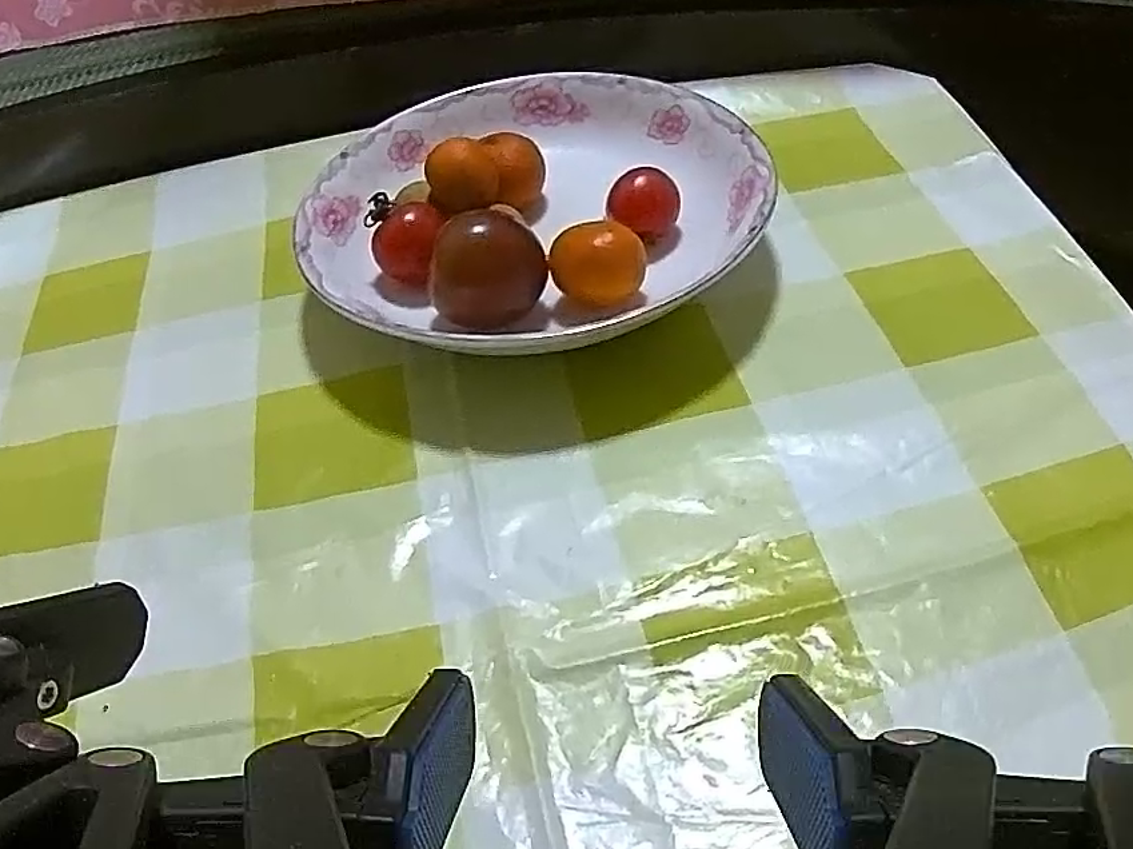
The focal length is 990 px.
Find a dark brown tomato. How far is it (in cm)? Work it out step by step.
Location: (487, 270)
Edges: (428, 283), (545, 257)
Span in the image = √((545 − 428)² + (283 − 257)²) = 120 px
True span ≈ 4.1 cm
Distance = focal length × true span / span in the image = 990 × 4.1 / 120 = 33.8 cm
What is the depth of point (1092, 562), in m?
0.269
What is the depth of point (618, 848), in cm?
22.7
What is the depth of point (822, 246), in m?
0.379
